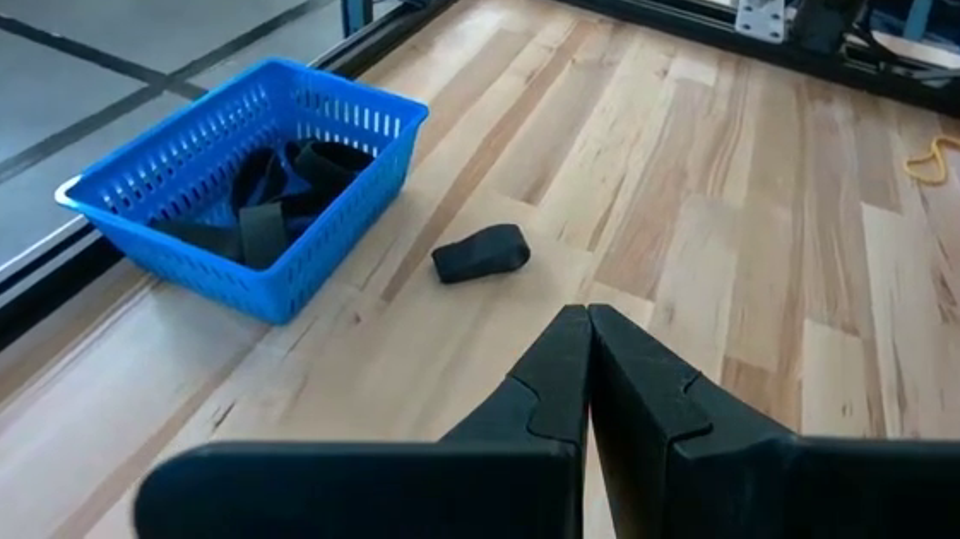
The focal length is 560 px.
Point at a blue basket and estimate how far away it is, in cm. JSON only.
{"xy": [163, 180], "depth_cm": 28.9}
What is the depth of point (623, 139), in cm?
44.1
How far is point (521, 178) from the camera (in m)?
0.388
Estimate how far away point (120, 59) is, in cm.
192.6
